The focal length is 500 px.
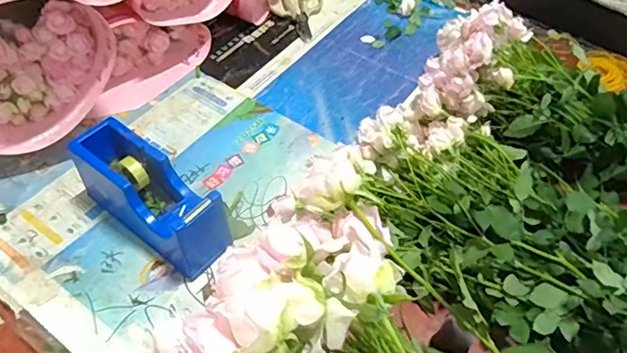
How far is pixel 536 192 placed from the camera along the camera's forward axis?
2.110 ft

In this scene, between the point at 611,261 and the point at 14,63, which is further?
the point at 14,63

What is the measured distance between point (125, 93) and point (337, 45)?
38.1 cm

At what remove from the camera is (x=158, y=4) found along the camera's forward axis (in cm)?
83.0

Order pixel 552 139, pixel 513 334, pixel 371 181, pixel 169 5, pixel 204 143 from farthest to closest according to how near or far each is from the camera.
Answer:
1. pixel 169 5
2. pixel 204 143
3. pixel 552 139
4. pixel 371 181
5. pixel 513 334

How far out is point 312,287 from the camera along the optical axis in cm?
23.1

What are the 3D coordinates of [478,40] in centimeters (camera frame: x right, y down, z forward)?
(20.4, -16.8, 62.2)

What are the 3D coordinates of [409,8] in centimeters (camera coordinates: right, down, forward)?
(18.2, -31.7, 95.2)

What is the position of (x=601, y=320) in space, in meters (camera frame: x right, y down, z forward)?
(0.308, 0.154, 0.538)

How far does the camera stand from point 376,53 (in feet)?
2.957

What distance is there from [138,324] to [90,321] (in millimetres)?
55

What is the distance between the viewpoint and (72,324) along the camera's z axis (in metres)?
0.576

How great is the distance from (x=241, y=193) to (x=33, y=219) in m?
0.275

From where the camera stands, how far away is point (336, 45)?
0.924 metres

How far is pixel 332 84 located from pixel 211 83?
20.2 centimetres

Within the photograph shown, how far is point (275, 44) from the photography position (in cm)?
91.7

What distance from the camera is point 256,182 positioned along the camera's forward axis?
28.12 inches

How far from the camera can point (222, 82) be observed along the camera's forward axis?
846 millimetres

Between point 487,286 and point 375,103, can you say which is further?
point 375,103

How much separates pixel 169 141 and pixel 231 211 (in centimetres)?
16.9

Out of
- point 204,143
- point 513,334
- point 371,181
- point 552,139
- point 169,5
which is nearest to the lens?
point 513,334

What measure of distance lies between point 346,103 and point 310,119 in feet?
0.222

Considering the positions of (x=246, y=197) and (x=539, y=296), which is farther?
(x=246, y=197)
